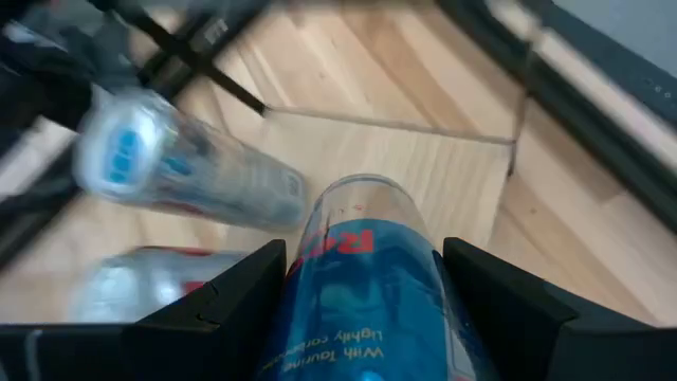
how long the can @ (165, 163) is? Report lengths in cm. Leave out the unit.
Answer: 13.5
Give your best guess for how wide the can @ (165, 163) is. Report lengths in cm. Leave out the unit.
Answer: 4.6
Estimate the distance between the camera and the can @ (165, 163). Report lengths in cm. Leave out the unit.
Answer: 15.1
